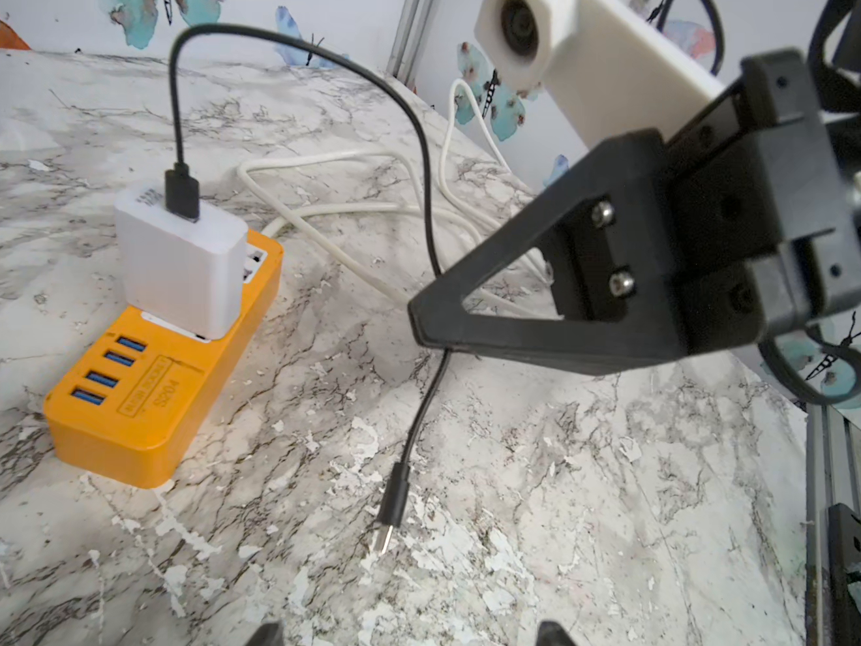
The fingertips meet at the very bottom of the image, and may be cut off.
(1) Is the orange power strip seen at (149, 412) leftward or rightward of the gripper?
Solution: Left
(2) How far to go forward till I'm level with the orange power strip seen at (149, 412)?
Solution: 10.0 centimeters
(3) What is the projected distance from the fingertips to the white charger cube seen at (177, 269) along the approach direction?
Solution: 13.3 centimeters
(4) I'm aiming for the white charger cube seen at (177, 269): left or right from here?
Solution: Left
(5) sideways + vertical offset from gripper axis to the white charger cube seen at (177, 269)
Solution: 10.0 centimeters to the left, then 4.5 centimeters up
